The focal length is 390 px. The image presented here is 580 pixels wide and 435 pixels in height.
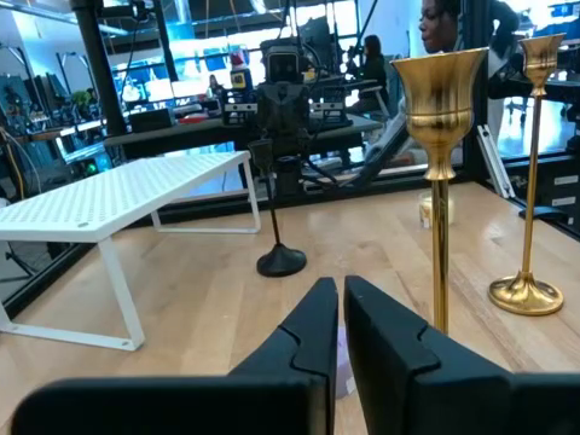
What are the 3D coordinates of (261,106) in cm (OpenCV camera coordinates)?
(-3.9, -15.2, 54.1)

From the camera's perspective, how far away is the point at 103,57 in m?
1.06

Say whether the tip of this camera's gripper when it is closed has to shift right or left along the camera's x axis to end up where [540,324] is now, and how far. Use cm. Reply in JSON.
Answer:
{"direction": "right", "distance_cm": 21.3}

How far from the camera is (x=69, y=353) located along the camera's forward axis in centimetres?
41.7

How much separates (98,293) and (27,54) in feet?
16.85

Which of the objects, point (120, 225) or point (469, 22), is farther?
point (469, 22)

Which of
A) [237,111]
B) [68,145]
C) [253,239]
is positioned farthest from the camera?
[68,145]

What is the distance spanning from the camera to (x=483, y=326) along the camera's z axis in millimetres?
354

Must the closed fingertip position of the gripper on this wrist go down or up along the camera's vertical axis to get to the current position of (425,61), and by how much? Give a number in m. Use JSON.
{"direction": "up", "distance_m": 0.070}

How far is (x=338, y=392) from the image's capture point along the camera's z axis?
30.6 centimetres

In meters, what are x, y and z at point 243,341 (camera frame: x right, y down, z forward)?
(-0.047, 0.125, 0.393)

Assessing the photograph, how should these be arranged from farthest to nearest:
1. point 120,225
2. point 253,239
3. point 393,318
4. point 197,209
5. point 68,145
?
point 68,145
point 197,209
point 253,239
point 120,225
point 393,318

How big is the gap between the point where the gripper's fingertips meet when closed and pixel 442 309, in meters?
0.09

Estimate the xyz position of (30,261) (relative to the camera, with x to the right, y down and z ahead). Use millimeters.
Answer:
(-1607, 274, 2440)

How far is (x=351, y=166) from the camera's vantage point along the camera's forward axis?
2.839 feet

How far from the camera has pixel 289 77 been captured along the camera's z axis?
0.58 m

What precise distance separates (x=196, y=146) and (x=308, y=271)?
711mm

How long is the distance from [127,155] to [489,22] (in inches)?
35.99

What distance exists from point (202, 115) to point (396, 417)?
119.1 centimetres

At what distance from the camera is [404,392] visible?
61 millimetres

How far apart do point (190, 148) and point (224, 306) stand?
73.9 centimetres

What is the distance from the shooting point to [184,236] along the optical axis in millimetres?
707

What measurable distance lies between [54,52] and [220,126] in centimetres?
471.0

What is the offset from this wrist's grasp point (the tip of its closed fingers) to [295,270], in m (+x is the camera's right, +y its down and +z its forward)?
(-0.005, 0.049, 0.405)

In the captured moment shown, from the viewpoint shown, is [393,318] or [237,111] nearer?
[393,318]

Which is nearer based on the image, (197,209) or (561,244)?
(561,244)

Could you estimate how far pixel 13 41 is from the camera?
14.418ft
